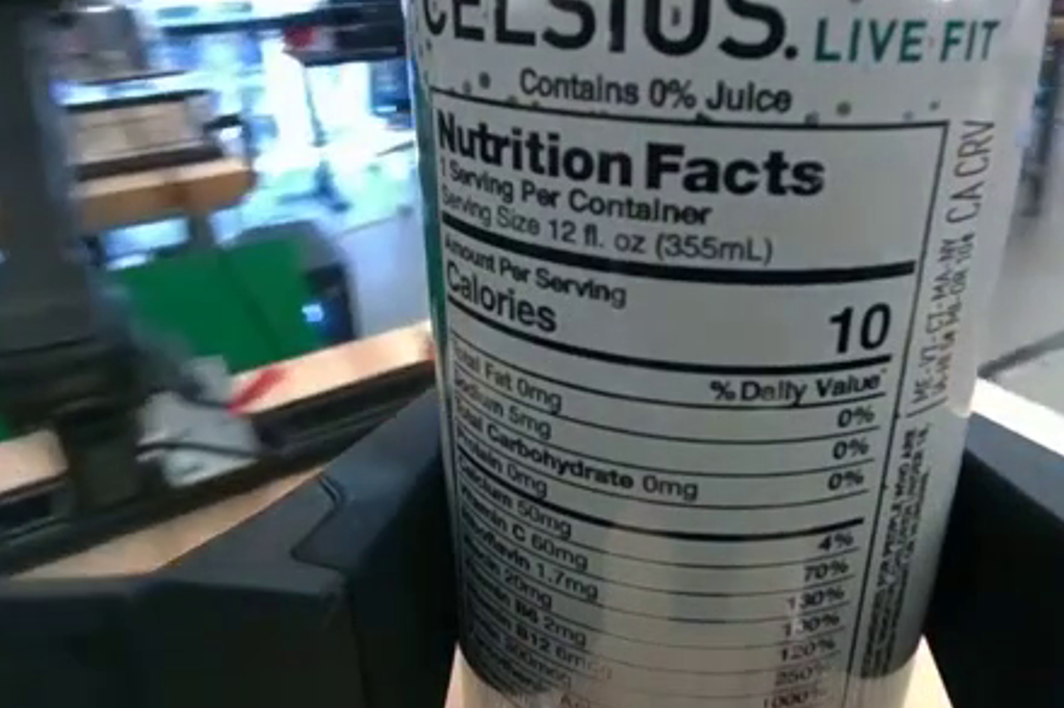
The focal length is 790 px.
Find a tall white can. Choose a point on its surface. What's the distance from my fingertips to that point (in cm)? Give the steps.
Where the fingertips would meet: pixel (699, 418), depth ≈ 10.9 cm
Tall white can: pixel (729, 37), depth ≈ 5.2 cm
Ahead = object depth − fingertip depth = 5.2 − 10.9 = -5.7 cm
Right of the fingertips ≈ -0.4 cm
Down from the fingertips ≈ -3.5 cm
Total distance = √(ahead² + right² + down²) = √((-5.7)² + (-0.4)² + (-3.5)²) = 6.7 cm
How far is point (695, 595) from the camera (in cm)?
6.7
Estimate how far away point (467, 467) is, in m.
0.075
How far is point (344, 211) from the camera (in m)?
3.594
